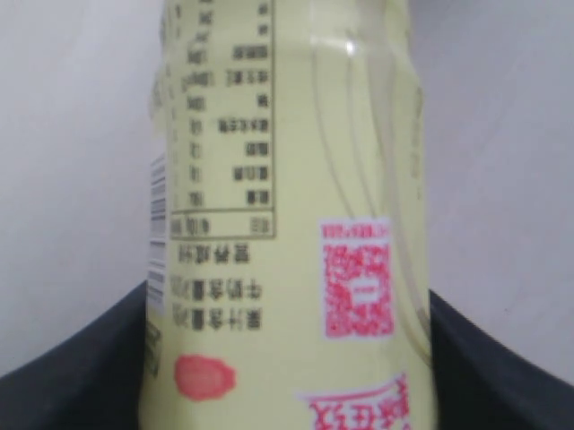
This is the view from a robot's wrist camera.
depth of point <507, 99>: 9.3 in.
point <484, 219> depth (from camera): 9.2 in.
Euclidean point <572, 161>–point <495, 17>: 3.4 in.
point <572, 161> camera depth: 9.1 in.
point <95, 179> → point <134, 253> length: 2.0 in.
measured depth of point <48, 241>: 10.3 in.
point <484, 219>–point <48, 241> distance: 9.7 in.
